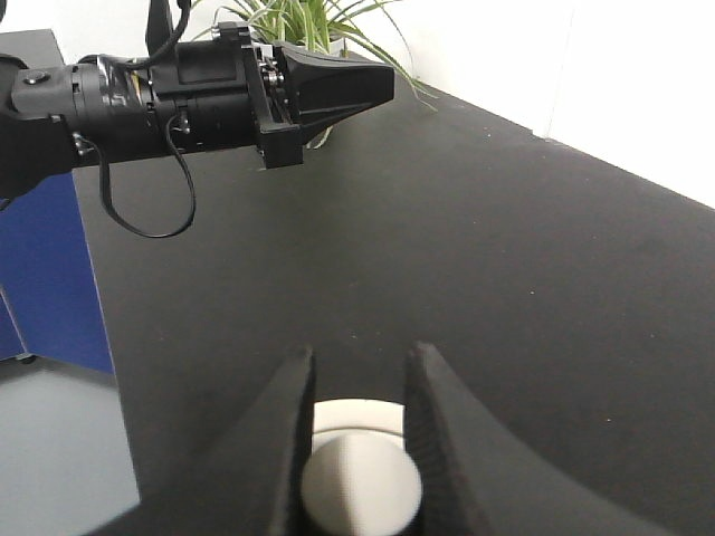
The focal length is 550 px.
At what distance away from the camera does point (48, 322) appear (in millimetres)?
1375

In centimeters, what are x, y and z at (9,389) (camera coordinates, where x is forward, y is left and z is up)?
(141.6, 88.6, -35.1)

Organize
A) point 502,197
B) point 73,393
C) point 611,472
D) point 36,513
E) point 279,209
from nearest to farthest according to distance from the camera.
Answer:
point 611,472, point 279,209, point 502,197, point 36,513, point 73,393

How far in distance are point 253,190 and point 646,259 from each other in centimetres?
50.5

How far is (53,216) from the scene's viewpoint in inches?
47.04

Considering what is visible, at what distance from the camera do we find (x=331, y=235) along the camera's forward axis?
0.681m

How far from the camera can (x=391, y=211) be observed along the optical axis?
29.15 inches

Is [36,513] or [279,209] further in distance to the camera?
[36,513]

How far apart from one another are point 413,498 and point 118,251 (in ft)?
2.022

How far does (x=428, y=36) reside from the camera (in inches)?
46.52

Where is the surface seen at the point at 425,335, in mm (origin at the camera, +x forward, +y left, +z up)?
(520, -63, -80)

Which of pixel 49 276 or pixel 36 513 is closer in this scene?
pixel 36 513

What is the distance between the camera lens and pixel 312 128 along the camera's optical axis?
335mm

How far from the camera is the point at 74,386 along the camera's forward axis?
1.418m

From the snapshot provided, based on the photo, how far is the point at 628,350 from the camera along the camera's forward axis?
0.506m

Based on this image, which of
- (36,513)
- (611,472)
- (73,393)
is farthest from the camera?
(73,393)

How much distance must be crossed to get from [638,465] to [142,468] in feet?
1.155

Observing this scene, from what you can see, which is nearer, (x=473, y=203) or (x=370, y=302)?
(x=370, y=302)

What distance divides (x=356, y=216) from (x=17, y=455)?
3.436 feet

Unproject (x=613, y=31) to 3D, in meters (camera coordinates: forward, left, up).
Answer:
(0.797, -0.365, 0.314)

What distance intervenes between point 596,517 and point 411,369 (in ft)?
0.160

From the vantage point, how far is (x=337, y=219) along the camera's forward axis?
718 mm

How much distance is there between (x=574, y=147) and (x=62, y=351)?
1293mm
